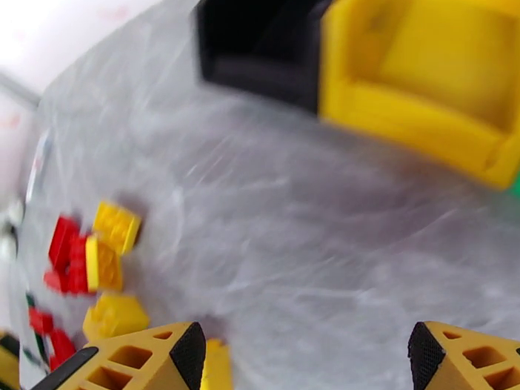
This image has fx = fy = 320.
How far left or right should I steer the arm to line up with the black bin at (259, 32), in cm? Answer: Left by 4.3 centimetres.
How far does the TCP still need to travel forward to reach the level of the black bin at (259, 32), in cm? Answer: ~24.0 centimetres.
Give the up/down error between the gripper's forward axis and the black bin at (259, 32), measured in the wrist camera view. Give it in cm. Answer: Up by 8.9 centimetres.
